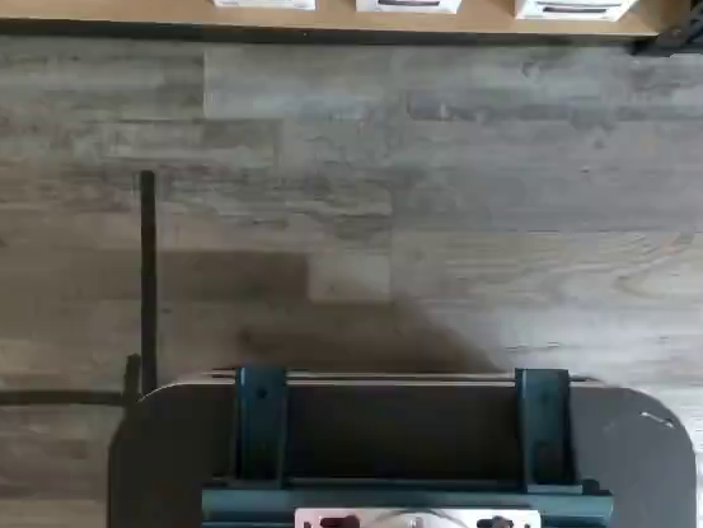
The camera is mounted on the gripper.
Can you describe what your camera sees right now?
I'm looking down at a greyish wood-plank floor, with a wooden-topped surface holding white items along the top edge. Dark rounded equipment with teal-coloured brackets and a silvery metal plate fills the bottom of the view. Black strips lie on the floor at the left, and a shadow falls across the middle.
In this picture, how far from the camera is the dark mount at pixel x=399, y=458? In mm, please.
635 mm
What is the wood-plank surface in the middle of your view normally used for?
It is flooring, normally used for walking on and standing things on.
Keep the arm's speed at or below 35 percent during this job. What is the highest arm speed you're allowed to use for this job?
The highest arm speed I'm allowed to use is 35 percent.
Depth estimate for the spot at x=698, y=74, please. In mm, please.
987 mm
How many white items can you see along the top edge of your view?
Three white items
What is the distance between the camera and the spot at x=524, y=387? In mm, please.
602 mm
